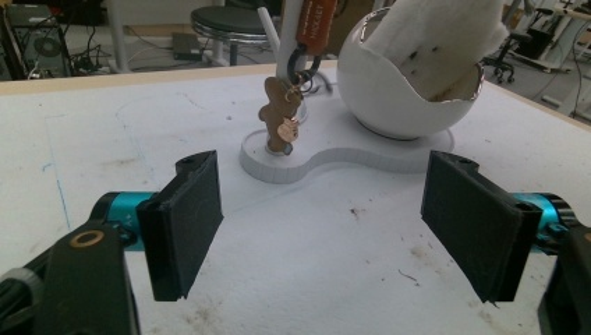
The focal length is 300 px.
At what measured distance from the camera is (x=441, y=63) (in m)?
0.291

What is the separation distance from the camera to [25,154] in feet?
0.708

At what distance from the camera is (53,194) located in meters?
0.192

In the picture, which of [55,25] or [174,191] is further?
[55,25]

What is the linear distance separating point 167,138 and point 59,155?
0.077 meters

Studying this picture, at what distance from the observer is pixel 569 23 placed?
321.9 centimetres

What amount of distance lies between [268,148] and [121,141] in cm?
12.0

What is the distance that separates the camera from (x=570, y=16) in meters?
2.976

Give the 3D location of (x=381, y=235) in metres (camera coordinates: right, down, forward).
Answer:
(0.061, 0.048, 0.217)

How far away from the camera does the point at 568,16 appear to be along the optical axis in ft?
9.933

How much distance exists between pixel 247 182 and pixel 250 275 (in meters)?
0.081

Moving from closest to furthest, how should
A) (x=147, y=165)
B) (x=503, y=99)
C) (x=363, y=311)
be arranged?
(x=363, y=311) → (x=147, y=165) → (x=503, y=99)

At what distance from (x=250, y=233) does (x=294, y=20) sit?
5.47 inches

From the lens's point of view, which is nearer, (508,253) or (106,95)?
(508,253)

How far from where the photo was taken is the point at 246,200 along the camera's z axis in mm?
220

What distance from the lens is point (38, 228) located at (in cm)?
17.2

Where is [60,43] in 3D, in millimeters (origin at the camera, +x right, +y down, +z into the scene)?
(-980, -515, 1250)

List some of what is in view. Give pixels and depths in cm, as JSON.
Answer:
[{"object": "white bowl", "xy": [397, 90], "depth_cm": 24.9}, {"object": "gingerbread charm", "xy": [282, 110], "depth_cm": 22.1}]
